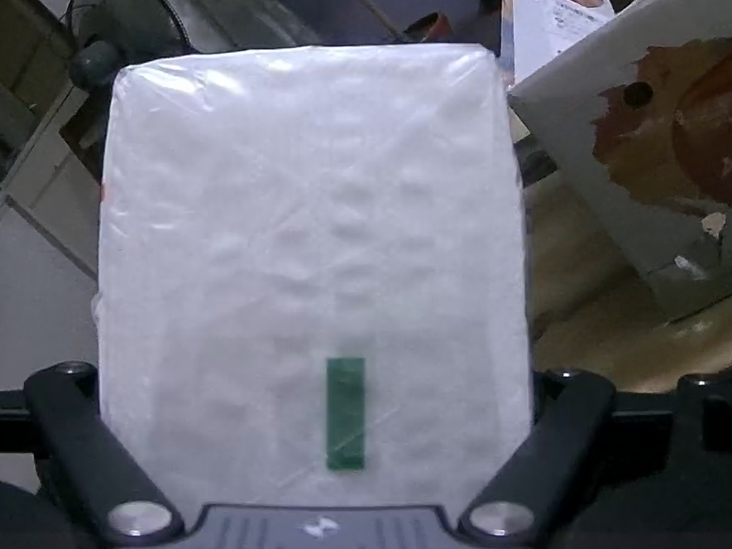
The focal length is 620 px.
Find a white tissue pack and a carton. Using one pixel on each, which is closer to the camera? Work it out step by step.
White tissue pack: pixel (314, 329), depth ≈ 8.9 cm
Carton: pixel (682, 116), depth ≈ 27.9 cm
Comparison: 8.9 < 27.9
Answer: white tissue pack
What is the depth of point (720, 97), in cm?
26.6
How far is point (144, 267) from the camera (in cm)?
9.1
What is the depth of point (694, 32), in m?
0.252
